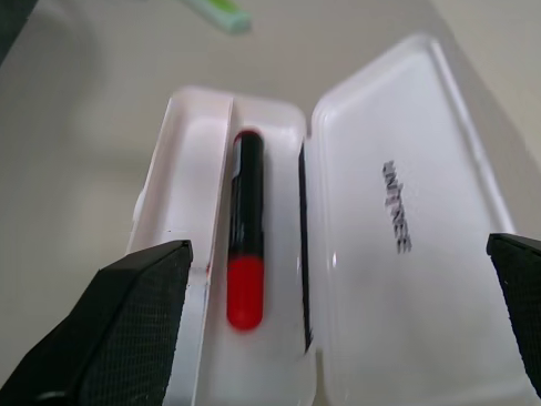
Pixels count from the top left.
Input: Does the red marker fit in 3.7 cm of space side to side? Return a boolean.
Output: true
